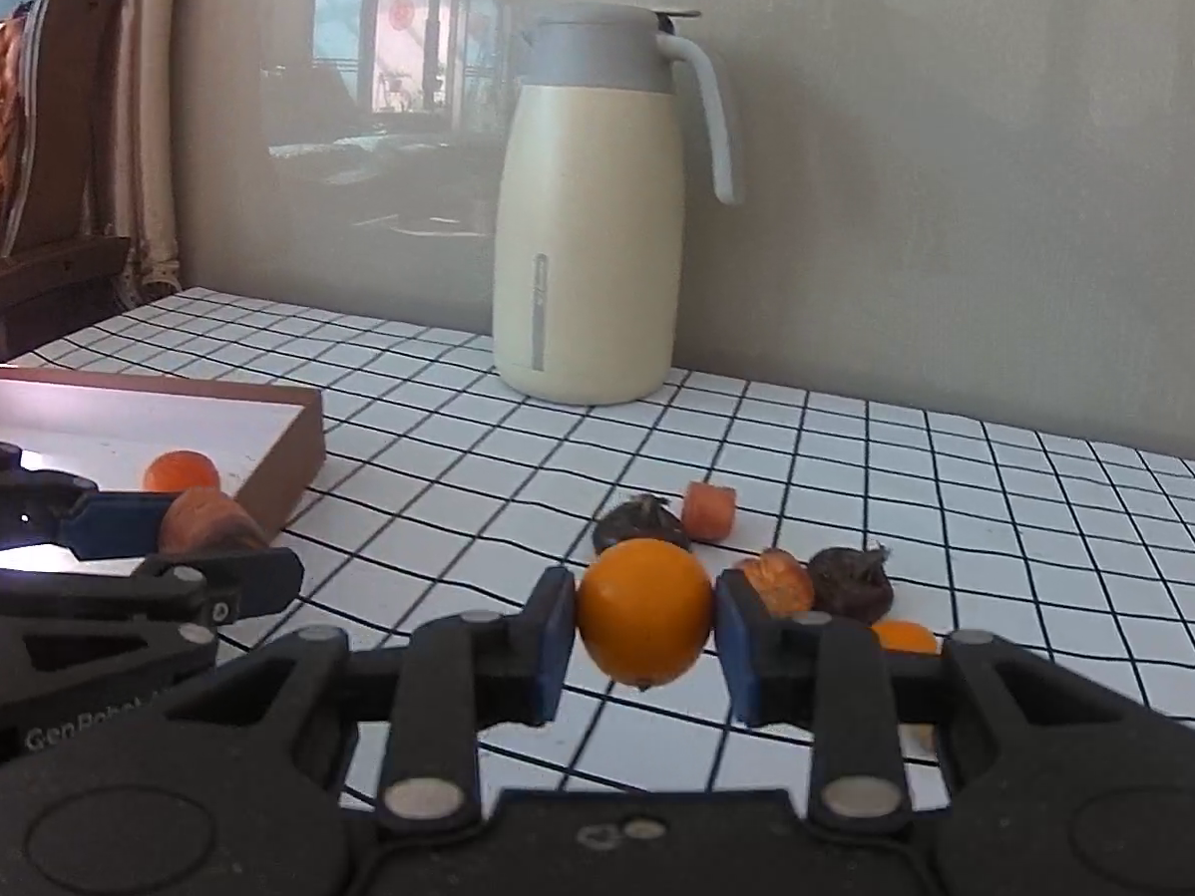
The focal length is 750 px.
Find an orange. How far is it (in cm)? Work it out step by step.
Pixel: (643, 612)
Endpoints: (645, 539), (645, 688)
Apparent span = 688 - 539 = 149 px
Actual span ≈ 2.9 cm
Depth = focal length * actual span / apparent span = 750 * 2.9 / 149 = 14.6 cm
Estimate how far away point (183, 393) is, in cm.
38.9
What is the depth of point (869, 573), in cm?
31.7
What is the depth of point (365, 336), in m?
0.62
